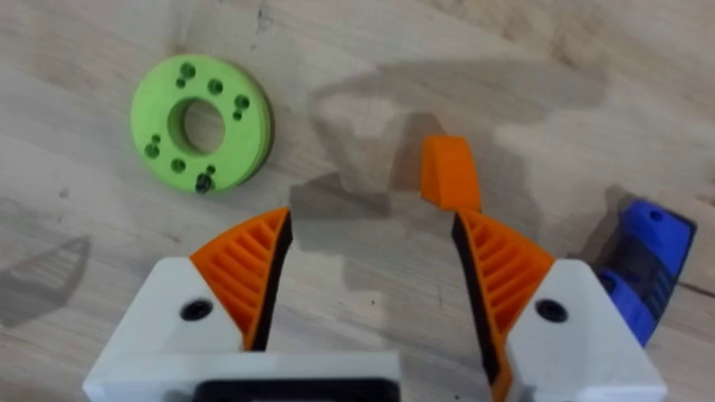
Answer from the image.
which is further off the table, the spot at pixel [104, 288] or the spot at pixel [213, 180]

spot at pixel [213, 180]

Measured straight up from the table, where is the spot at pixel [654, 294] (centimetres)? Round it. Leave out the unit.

4

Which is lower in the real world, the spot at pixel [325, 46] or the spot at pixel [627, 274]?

spot at pixel [325, 46]

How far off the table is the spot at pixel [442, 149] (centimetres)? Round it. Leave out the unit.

4

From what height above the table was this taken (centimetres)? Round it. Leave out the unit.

28

